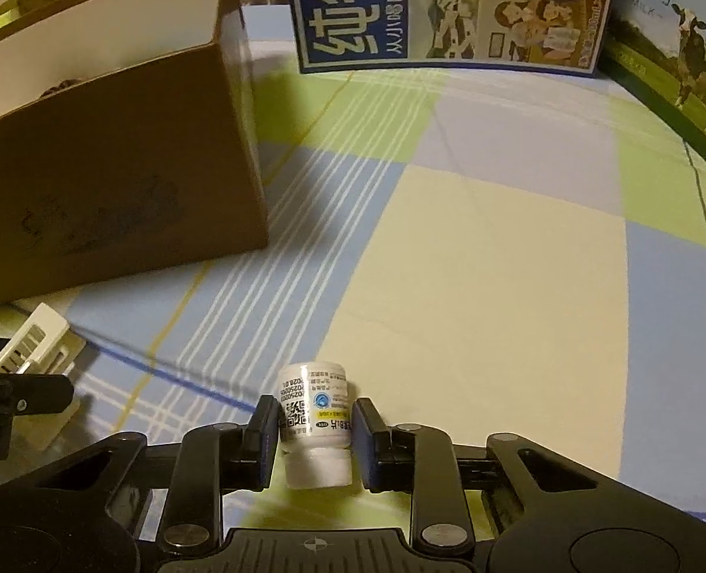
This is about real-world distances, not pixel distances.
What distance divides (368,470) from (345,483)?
0.032m

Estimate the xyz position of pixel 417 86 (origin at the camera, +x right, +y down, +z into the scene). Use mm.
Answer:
(54, -159, 324)

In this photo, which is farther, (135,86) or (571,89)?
(571,89)

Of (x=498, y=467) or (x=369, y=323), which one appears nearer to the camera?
(x=498, y=467)

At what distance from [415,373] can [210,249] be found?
0.397 ft

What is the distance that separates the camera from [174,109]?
0.151 metres

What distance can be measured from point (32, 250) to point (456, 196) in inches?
9.39

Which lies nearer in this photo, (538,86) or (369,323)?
(369,323)

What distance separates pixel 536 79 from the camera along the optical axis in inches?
13.13

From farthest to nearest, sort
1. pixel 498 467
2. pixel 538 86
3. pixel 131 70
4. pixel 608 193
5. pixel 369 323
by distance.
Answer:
pixel 538 86 > pixel 608 193 > pixel 369 323 > pixel 131 70 > pixel 498 467

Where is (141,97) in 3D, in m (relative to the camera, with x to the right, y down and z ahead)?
(-0.079, -0.073, 0.143)

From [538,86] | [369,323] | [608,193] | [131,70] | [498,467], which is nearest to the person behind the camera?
[498,467]

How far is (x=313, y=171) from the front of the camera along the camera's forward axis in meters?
0.267

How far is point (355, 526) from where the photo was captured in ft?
0.497

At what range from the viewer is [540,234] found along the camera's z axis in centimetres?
23.1

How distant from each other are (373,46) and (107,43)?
237 mm

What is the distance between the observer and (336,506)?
156 mm

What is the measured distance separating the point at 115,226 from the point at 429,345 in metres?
0.159

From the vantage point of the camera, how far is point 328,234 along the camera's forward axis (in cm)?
23.5

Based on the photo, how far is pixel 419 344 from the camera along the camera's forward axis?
196 millimetres

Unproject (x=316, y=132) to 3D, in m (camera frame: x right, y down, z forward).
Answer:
(-0.024, -0.106, 0.291)

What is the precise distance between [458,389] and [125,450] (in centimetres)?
14.1

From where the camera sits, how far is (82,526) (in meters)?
0.049
